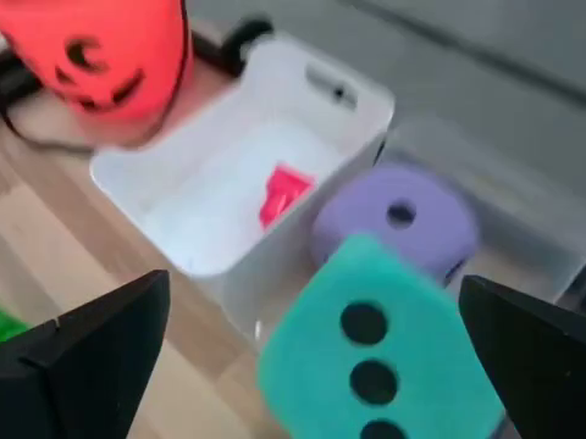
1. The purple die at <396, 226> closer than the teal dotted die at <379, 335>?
Nope
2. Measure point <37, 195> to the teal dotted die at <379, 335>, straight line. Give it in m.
0.352
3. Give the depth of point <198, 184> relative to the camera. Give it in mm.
357
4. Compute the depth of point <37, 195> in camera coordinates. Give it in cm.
36.2
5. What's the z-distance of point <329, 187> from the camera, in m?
0.267
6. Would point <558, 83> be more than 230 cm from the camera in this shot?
Nope
